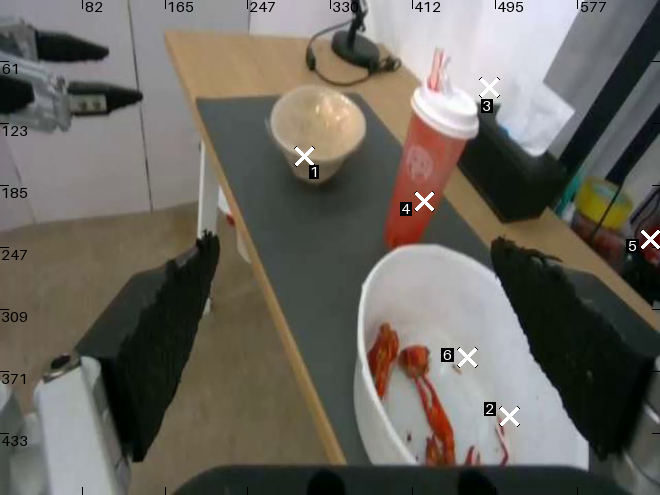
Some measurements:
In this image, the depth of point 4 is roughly 0.46 m.
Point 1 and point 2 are 0.37 m apart.
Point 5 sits 2.11 m from the camera.
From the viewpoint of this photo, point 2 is 0.39 m away.
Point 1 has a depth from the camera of 0.49 m.
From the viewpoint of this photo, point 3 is 0.84 m away.
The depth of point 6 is 0.43 m.
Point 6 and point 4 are 0.17 m apart.
